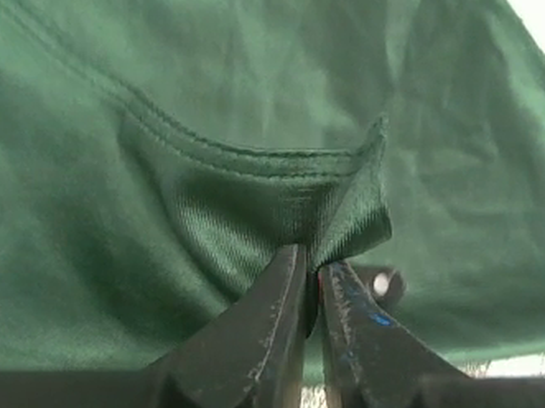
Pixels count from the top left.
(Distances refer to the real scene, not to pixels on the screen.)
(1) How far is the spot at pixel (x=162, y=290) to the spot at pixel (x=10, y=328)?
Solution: roughly 4.0 centimeters
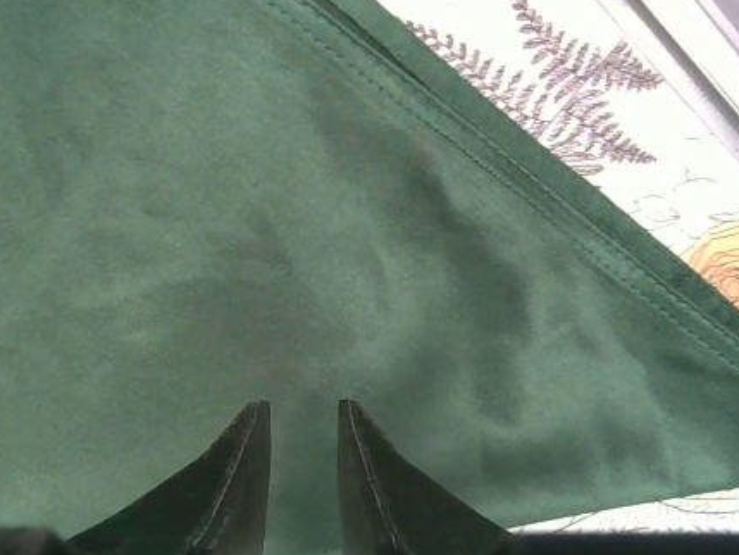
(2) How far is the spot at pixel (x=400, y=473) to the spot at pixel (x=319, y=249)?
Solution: roughly 8.4 centimeters
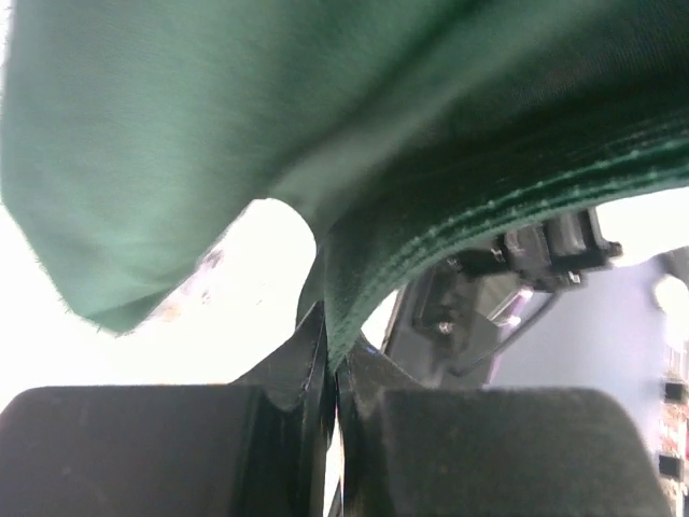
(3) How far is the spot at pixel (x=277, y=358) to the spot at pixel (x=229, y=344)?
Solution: roughly 21.7 centimeters
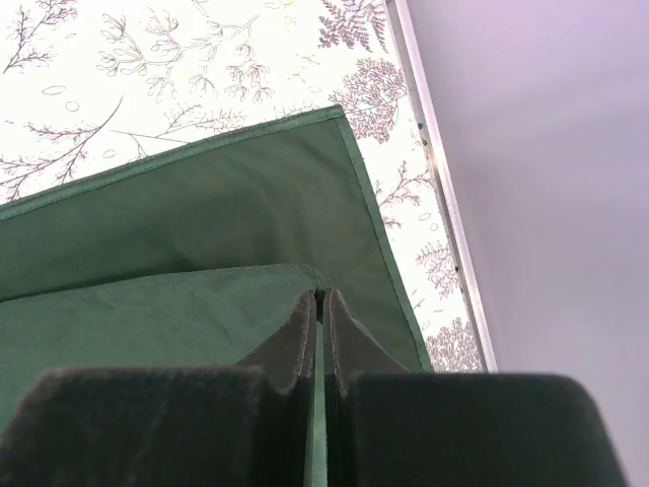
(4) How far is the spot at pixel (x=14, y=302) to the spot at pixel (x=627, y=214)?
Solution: roughly 33.9 centimeters
